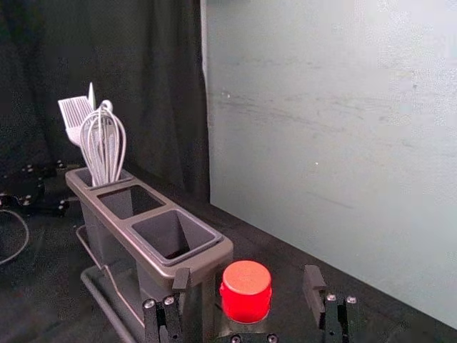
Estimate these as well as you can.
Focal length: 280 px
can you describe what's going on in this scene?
a grey-brown utensil holder with several compartments stands on a dark surface, with a whisk and other light-coloured utensils in its back section. a bright red round object is near the front, between the black gripper fingers. there's a dark curtain behind on the left and a pale grey wall on the right.
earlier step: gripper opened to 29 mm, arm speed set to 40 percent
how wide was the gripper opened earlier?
it was opened to 29 mm.
Does a 2 in opening suffice to grasp the red cap at x=246, y=289 across its width? Write 1 for yes and 0 for no.
1
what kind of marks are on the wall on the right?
faint scuffs and smudges
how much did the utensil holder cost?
i can't tell the price of the holder from a photo.
